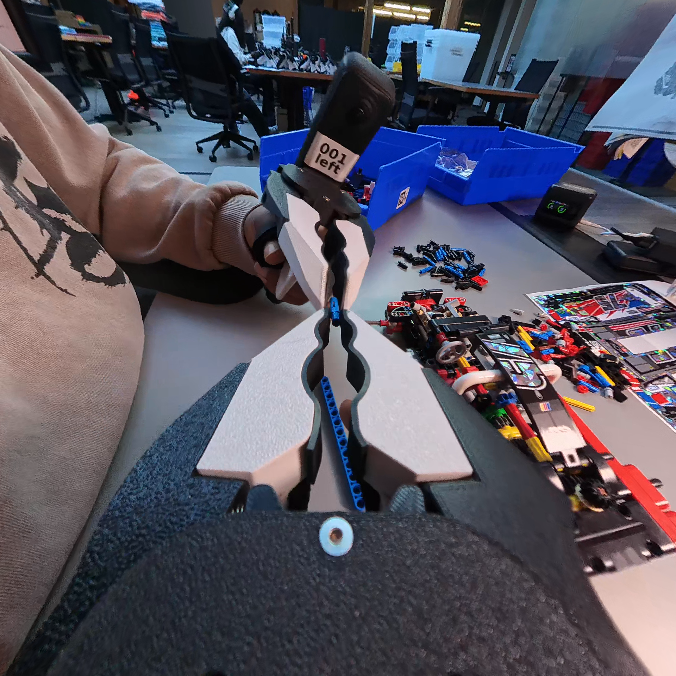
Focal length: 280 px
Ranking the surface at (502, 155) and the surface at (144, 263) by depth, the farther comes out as the surface at (502, 155).
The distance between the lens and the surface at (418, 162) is 0.47 m.
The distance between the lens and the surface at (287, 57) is 2.32 m.
